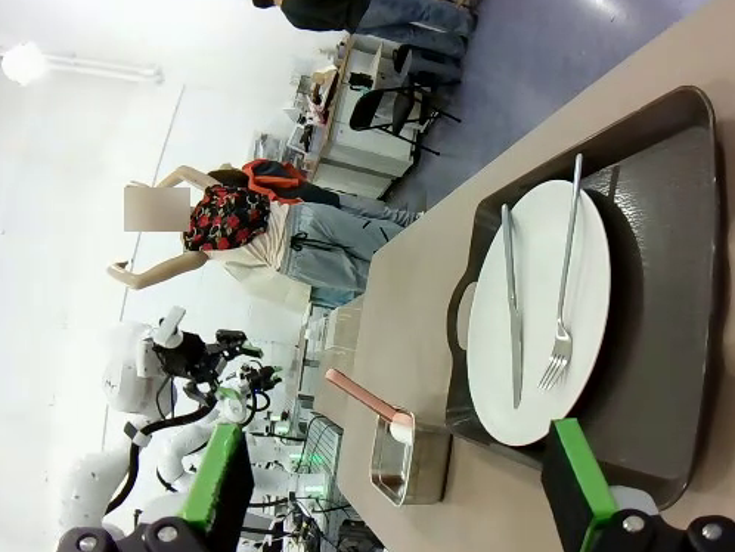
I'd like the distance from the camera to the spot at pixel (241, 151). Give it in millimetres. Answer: 4335
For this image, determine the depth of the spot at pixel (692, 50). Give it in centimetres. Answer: 34.8
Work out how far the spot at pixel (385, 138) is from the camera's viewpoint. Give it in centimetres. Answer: 415.9
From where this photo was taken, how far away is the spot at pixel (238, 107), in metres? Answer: 4.352
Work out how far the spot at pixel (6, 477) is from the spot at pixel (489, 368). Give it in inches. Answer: 184.3
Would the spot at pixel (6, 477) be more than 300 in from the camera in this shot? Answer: no
